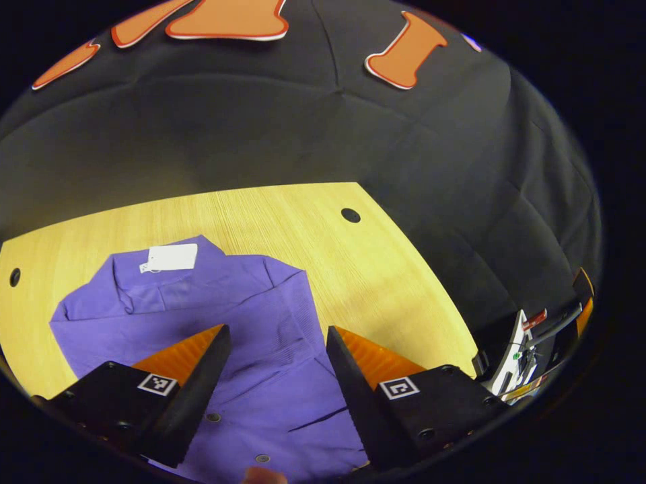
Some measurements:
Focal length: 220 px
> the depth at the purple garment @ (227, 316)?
Approx. 279 mm
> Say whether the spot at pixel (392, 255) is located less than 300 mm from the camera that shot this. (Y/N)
N
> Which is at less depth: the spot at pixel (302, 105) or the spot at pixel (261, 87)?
The spot at pixel (261, 87)
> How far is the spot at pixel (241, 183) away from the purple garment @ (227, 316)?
Approx. 339 mm
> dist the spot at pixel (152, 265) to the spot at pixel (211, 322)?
Approx. 159 mm
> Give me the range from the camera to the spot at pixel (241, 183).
Approx. 457 mm
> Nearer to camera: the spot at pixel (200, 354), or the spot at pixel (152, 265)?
The spot at pixel (200, 354)
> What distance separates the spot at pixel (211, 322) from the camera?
Approx. 263 mm
